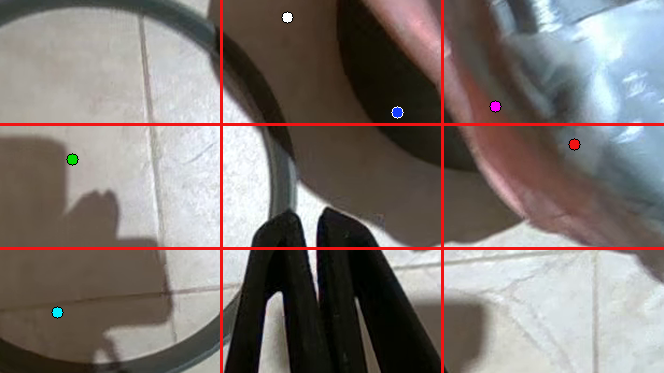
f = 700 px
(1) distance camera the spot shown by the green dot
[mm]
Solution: The camera is separated from the spot shown by the green dot by 430 mm.
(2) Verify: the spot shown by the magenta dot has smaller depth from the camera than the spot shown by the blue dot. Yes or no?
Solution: Yes
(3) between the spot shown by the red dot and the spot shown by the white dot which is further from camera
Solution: Measured from the camera, the farther of the spot shown by the red dot and the spot shown by the white dot is the spot shown by the white dot.
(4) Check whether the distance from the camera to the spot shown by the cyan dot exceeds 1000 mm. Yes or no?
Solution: No
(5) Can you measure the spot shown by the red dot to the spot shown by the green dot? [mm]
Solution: The straight-line distance between the spot shown by the red dot and the spot shown by the green dot is 319 mm.
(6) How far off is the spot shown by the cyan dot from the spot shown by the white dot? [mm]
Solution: The distance from the spot shown by the white dot to the spot shown by the cyan dot is 243 mm.
